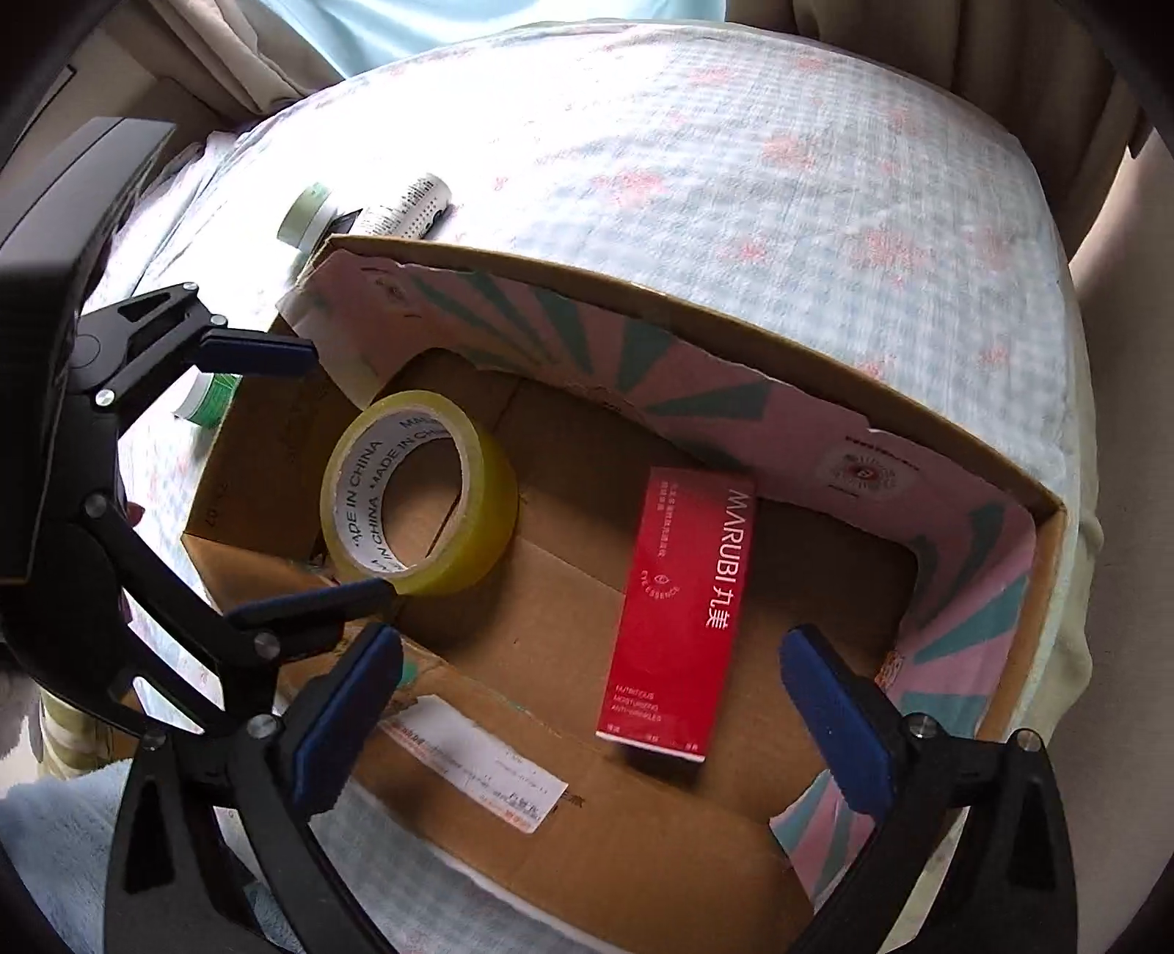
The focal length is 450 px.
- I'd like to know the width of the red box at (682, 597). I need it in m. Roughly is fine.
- 0.04 metres
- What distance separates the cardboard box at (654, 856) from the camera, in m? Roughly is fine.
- 0.11 metres
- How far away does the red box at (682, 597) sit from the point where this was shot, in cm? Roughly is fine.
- 15 centimetres
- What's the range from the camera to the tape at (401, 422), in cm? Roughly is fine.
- 21 centimetres
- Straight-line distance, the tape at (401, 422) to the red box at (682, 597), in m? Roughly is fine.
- 0.16 metres
